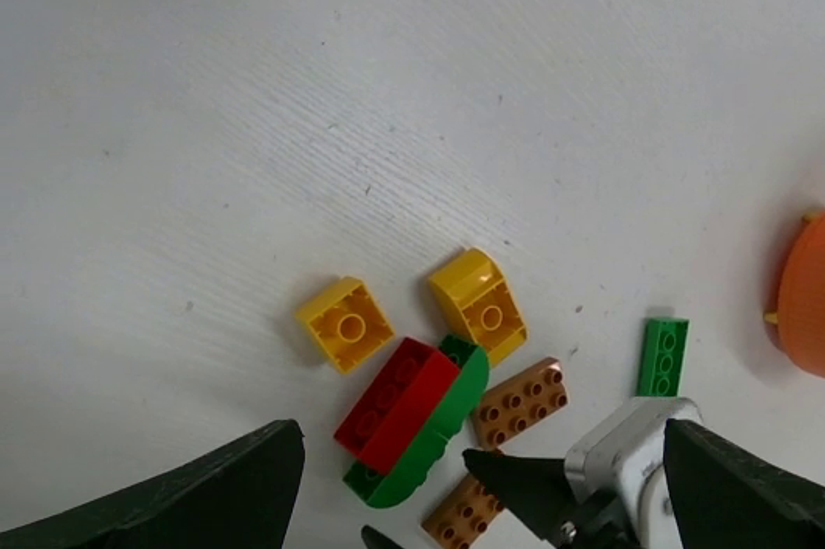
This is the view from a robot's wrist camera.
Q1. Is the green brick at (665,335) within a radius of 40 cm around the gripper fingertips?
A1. yes

